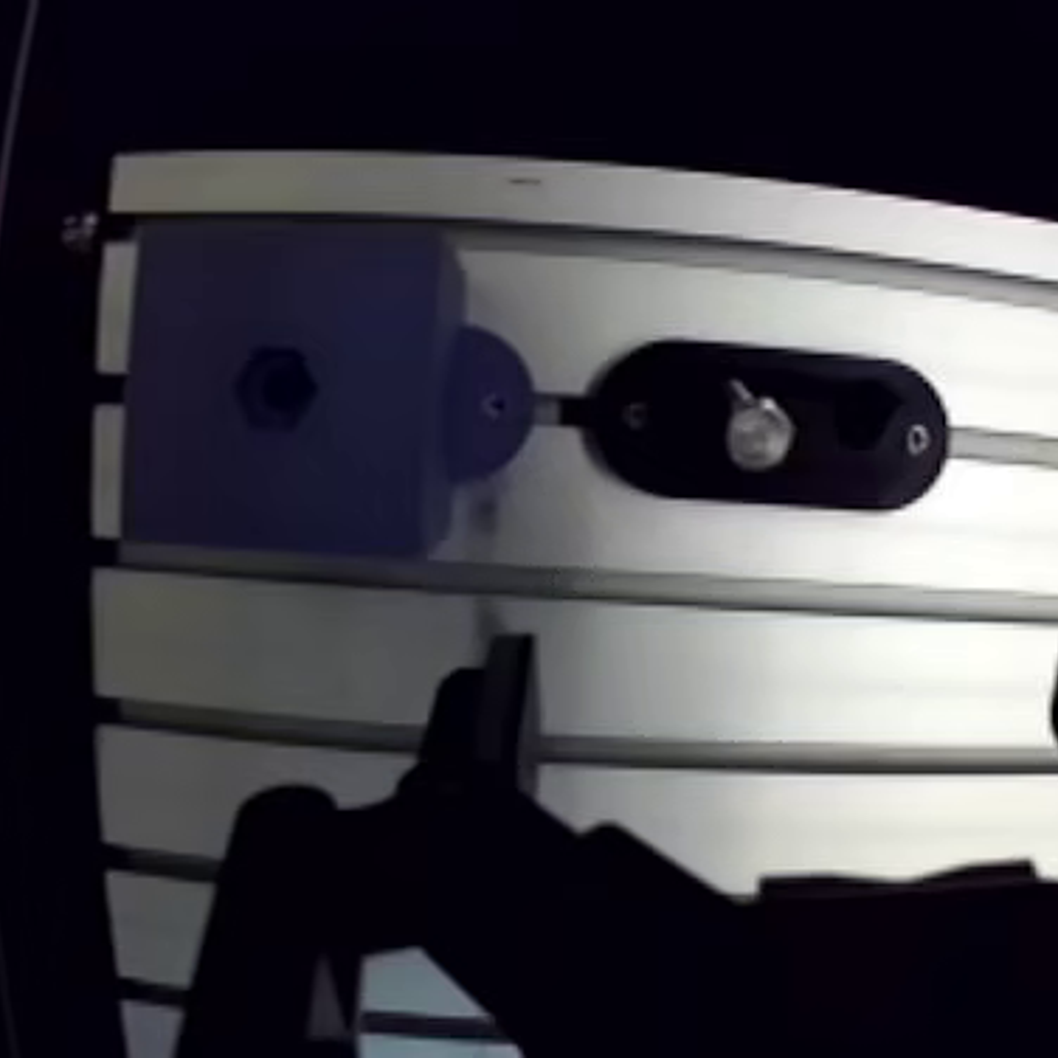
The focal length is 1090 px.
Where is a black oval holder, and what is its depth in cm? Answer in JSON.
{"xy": [772, 423], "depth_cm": 26.3}
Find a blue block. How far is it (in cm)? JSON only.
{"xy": [282, 386], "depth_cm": 23.8}
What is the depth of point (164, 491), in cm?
23.8
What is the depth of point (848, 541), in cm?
32.0
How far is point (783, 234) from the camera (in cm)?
31.1
